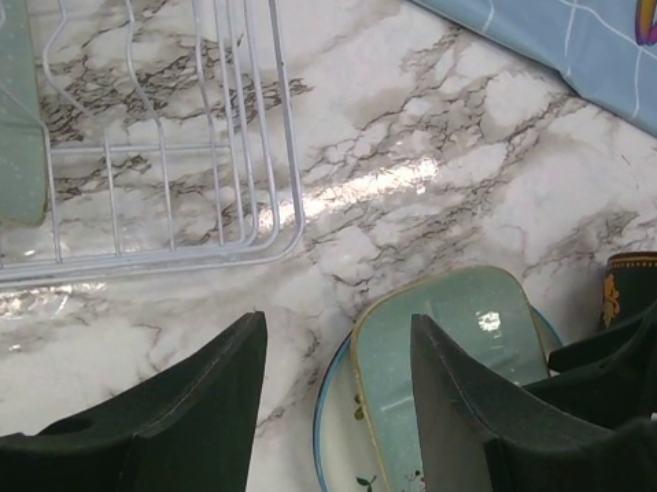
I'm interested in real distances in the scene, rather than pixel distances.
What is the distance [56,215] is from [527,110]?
35.5 centimetres

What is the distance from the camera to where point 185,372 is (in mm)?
101

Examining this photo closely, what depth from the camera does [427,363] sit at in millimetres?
113

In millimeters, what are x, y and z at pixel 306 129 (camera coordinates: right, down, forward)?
(-15, -81, 379)

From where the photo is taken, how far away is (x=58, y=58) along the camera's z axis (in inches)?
13.33

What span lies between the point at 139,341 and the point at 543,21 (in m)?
0.399

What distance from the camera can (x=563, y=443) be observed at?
63 mm

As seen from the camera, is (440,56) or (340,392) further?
(440,56)

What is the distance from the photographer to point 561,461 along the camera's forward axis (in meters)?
0.041

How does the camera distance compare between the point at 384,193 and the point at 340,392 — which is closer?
the point at 340,392

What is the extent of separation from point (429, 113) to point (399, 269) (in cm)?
12.2

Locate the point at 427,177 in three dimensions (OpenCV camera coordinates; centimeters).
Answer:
(7.5, -5.1, 40.2)

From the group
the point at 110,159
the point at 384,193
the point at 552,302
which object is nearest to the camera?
the point at 110,159

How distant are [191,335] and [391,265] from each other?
0.479ft

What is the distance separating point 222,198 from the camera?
359mm

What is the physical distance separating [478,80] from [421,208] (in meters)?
0.118

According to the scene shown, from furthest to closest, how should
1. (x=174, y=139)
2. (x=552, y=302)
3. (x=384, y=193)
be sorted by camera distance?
(x=552, y=302) > (x=384, y=193) > (x=174, y=139)

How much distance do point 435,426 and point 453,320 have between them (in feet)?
0.889

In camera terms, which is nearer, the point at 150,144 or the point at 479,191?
the point at 150,144

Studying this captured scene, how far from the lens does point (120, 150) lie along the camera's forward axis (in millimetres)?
340

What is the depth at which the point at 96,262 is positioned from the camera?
333 mm

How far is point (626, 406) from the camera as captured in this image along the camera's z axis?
270mm

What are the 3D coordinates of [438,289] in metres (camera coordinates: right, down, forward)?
(0.073, 0.029, 0.353)
